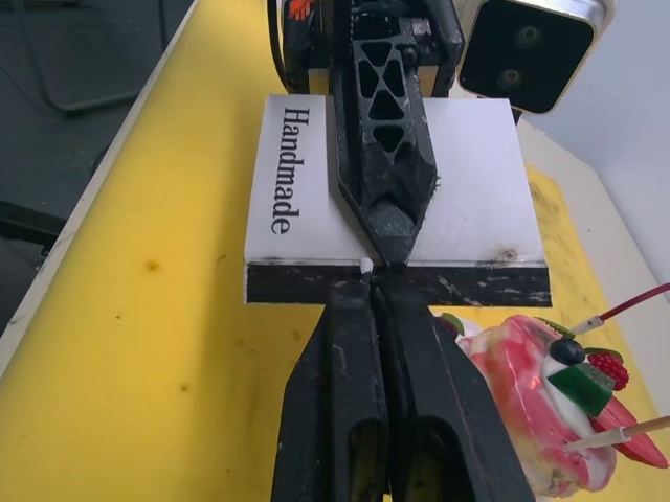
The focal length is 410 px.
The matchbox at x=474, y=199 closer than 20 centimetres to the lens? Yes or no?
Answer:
Yes
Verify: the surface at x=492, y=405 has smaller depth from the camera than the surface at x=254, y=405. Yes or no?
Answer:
Yes
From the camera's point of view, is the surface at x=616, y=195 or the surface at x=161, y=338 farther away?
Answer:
surface at x=616, y=195
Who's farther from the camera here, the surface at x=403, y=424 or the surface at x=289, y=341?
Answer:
surface at x=289, y=341
